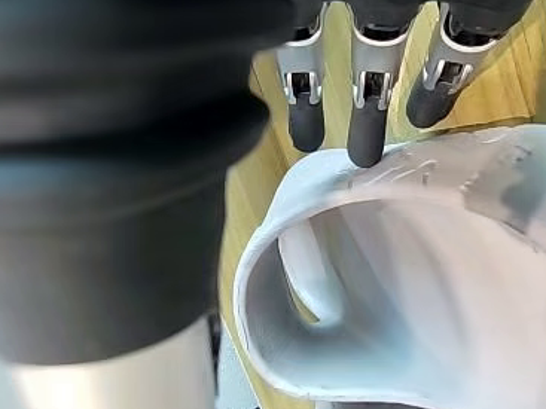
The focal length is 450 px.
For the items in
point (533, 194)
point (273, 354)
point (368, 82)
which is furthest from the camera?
point (273, 354)

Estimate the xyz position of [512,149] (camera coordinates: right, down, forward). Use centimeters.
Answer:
(6.9, -1.6, 12.2)

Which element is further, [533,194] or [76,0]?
[533,194]

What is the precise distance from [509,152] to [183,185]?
10.5cm

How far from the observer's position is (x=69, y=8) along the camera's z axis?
0.134ft

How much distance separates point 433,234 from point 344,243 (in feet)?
0.161

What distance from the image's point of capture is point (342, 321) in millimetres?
205

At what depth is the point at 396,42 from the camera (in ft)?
0.380

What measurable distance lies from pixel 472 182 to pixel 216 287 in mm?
85

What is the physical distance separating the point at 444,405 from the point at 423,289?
0.039 meters

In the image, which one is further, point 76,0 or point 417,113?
point 417,113

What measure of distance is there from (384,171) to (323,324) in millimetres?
91

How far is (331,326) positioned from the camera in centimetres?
20.8

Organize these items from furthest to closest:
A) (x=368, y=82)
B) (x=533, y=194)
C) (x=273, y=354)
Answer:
1. (x=273, y=354)
2. (x=368, y=82)
3. (x=533, y=194)

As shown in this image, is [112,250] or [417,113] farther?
[417,113]

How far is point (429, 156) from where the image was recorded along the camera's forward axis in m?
0.142

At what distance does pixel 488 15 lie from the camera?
3.35 inches

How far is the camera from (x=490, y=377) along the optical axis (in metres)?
0.146

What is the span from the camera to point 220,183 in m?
0.062

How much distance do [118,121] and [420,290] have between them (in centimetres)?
14.7

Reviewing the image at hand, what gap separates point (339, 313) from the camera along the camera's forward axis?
207 millimetres

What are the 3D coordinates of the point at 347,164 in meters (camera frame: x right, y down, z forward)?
(0.029, -0.016, 0.172)

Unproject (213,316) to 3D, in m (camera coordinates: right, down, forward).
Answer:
(-0.008, 0.016, 0.069)
